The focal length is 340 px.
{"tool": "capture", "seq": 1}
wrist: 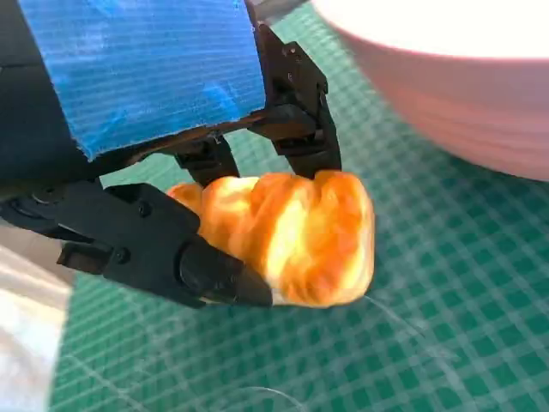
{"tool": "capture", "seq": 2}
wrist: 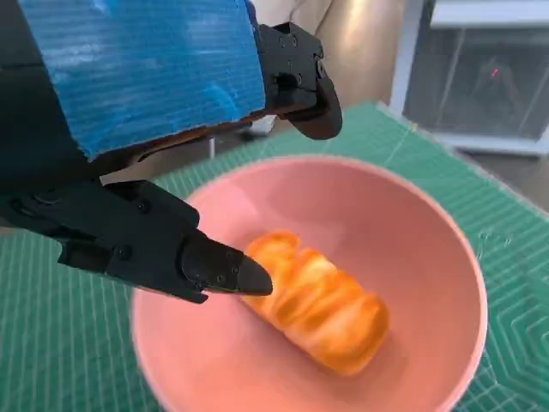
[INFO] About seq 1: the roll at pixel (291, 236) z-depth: 5.1 inches
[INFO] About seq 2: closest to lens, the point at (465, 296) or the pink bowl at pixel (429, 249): the point at (465, 296)
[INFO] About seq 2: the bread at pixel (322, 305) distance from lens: 8.4 inches
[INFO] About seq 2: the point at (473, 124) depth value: 47.4 inches
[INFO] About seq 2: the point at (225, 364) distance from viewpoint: 8.1 inches
